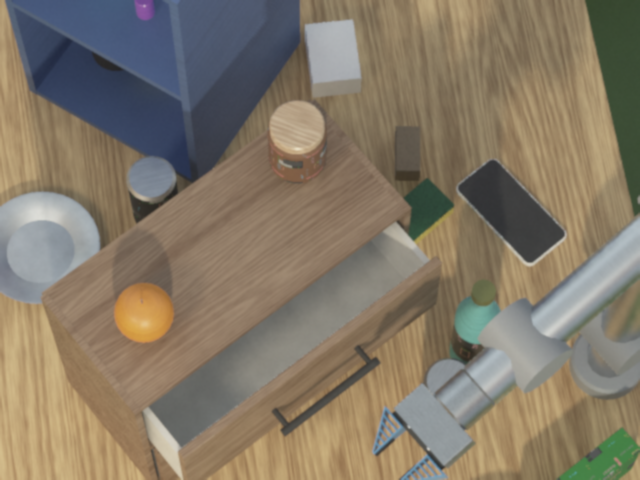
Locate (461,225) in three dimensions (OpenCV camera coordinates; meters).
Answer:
(0.196, -0.020, 2.994)

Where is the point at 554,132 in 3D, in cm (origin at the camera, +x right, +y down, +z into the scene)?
(33.0, -15.1, 304.8)

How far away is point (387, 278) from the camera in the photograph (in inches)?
109.55

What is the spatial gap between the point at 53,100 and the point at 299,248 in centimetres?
58.4

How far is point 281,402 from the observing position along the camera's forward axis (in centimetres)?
263.8

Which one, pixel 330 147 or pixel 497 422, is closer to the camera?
pixel 330 147

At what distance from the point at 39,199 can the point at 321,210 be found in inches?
20.35

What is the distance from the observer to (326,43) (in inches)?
119.98

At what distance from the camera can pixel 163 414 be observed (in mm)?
2713

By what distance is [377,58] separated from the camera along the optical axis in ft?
10.141

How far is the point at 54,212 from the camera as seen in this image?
9.807 feet

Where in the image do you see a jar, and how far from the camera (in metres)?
(297,142), 2.575 metres

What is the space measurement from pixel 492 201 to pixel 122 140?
20.61 inches

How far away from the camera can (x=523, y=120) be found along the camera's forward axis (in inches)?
120.27

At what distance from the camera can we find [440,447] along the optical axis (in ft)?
8.108

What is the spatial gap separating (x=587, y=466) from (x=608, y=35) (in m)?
1.455

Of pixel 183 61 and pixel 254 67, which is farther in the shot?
pixel 254 67

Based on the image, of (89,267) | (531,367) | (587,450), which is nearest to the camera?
(531,367)

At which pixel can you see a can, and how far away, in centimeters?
(150, 185), 288.2 centimeters
